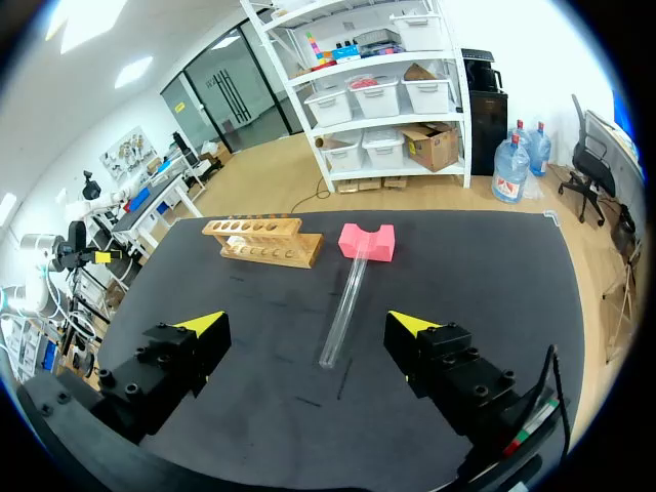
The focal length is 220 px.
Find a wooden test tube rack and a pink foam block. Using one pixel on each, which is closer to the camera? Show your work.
Wooden test tube rack: at (253, 243), depth ≈ 44.8 cm
Pink foam block: at (379, 250), depth ≈ 30.8 cm
Depths: 30.8 < 44.8
Closer to the camera: pink foam block
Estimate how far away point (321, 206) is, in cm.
178.7
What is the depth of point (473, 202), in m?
1.208
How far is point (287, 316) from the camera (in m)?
0.318
